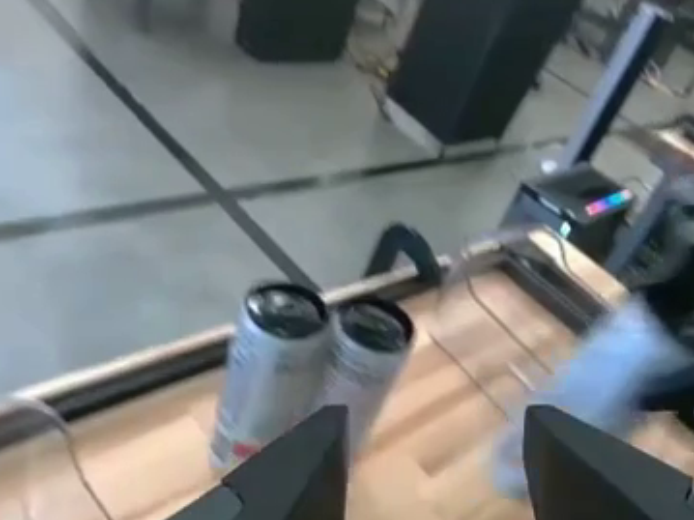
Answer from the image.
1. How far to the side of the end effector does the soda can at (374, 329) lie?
21 mm to the left
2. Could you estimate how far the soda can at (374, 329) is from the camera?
415 mm
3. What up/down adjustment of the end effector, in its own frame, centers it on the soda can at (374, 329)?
88 mm down
